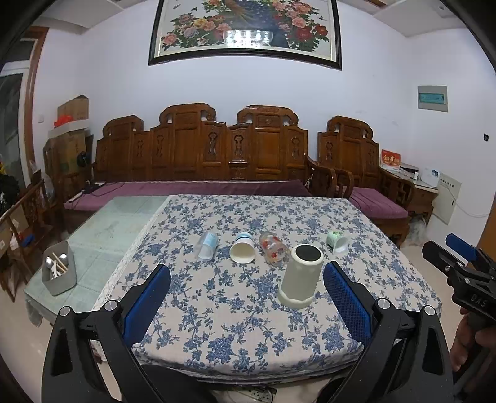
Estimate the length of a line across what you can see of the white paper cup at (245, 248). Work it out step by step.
Physical span ≈ 6.5 cm
Edges: (230, 248), (254, 248)
Span in pixels = 254 − 230 = 24 px
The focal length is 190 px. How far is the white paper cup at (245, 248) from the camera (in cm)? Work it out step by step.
Distance = focal length × physical span ÷ span in pixels = 190 × 6.5 ÷ 24 = 51.5 cm
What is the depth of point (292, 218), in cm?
77.8
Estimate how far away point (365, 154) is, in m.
1.544
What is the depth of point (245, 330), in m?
0.333
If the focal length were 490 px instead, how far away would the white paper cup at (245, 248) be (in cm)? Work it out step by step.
Distance = focal length × physical span ÷ span in pixels = 490 × 6.5 ÷ 24 = 132.7 cm
